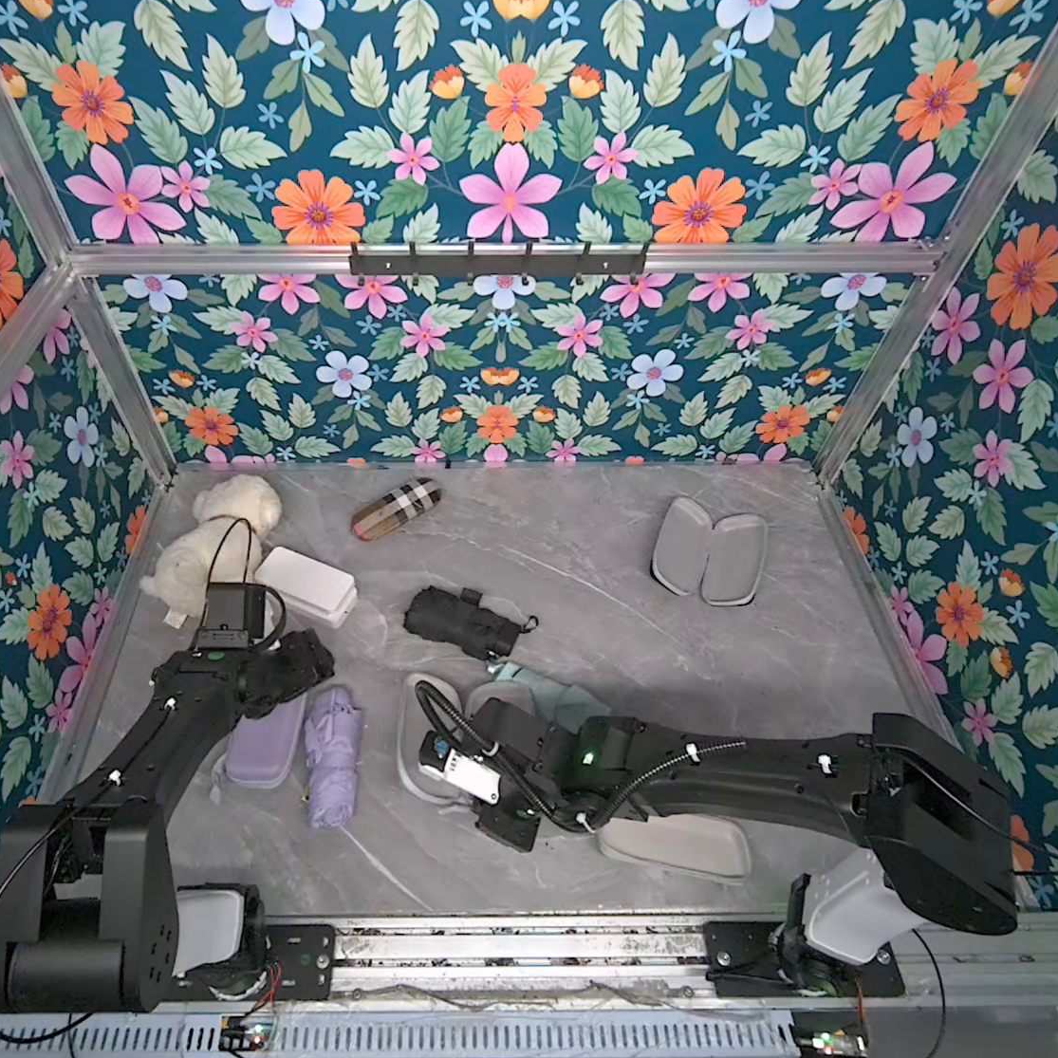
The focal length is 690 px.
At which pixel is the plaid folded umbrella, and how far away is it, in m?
(390, 510), 1.125 m
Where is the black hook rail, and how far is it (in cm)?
(415, 267), 94.2 cm
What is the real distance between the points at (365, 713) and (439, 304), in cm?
59.7
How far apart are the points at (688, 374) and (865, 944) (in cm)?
80.2
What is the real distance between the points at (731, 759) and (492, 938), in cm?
41.8
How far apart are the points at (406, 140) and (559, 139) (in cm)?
18.6
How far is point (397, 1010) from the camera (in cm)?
72.5
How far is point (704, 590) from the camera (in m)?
1.05
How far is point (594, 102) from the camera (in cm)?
81.1
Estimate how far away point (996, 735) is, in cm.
89.8
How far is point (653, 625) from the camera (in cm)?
102.8
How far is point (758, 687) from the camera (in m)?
0.96
